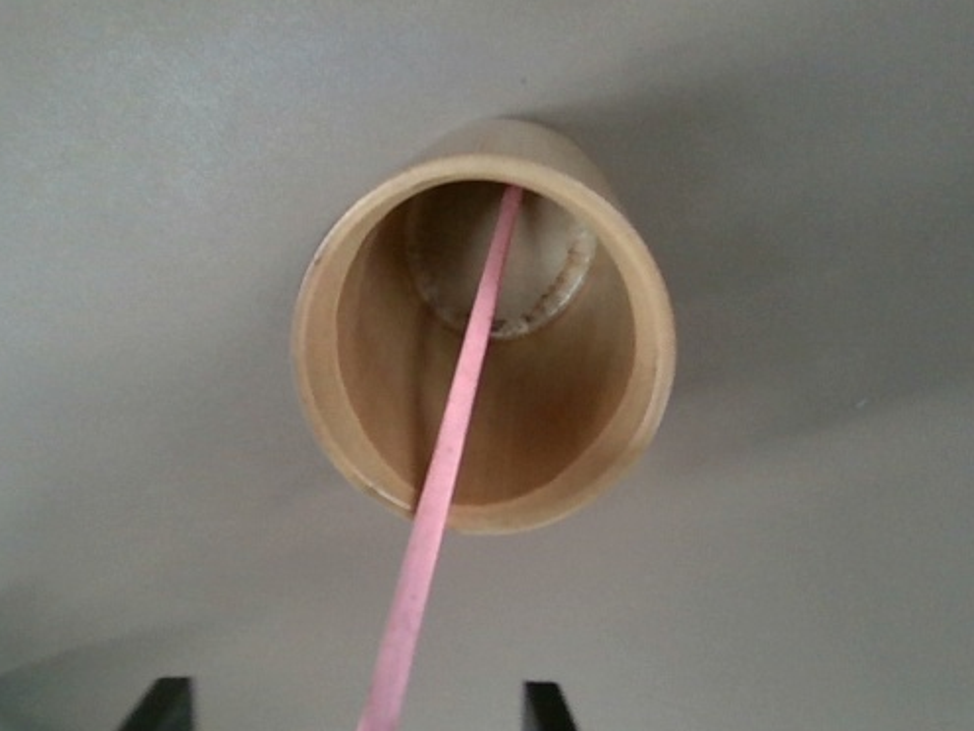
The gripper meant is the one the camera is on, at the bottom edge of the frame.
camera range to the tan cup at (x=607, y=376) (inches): 7.4
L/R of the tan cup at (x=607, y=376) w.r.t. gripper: right
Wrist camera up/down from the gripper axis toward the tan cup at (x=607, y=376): up
